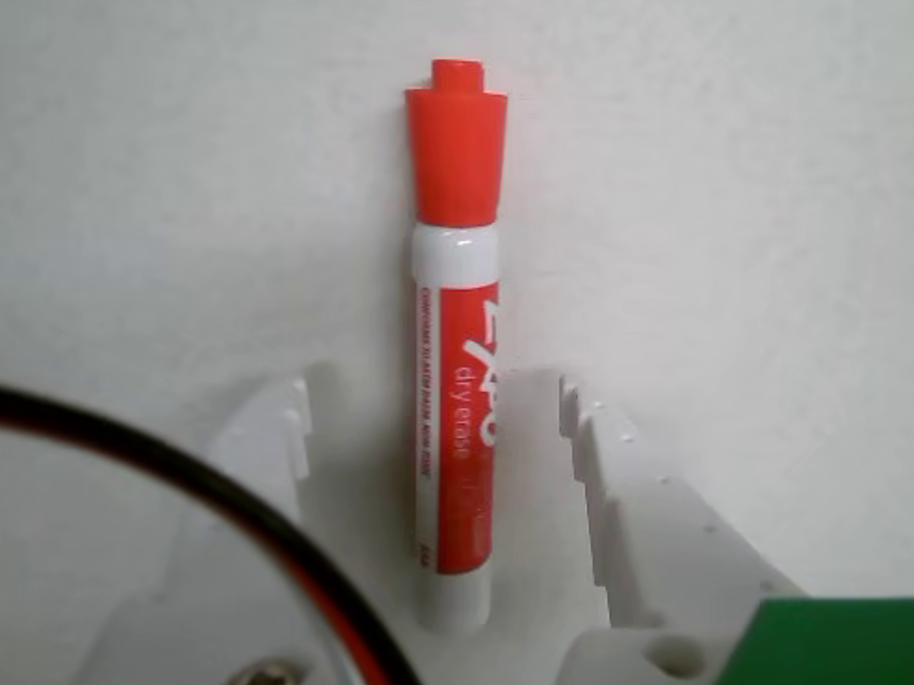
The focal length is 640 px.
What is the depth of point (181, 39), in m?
0.11
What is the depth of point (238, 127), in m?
0.12
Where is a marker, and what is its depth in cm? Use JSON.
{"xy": [457, 119], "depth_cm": 10.7}
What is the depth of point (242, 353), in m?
0.13
